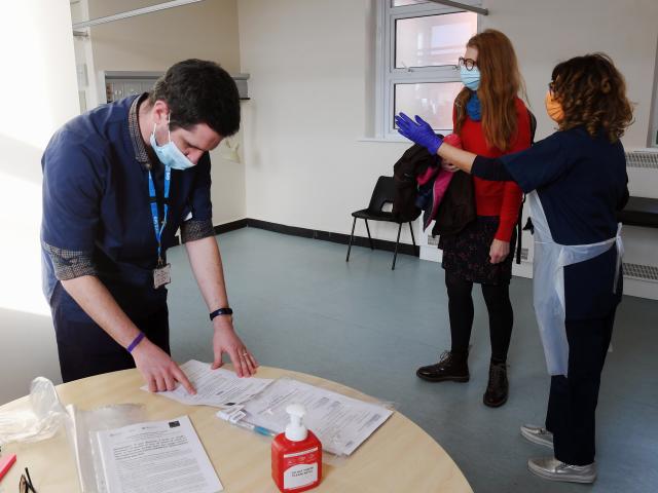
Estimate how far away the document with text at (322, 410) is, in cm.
126.5
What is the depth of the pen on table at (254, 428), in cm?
121.0
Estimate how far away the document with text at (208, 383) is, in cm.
138.9
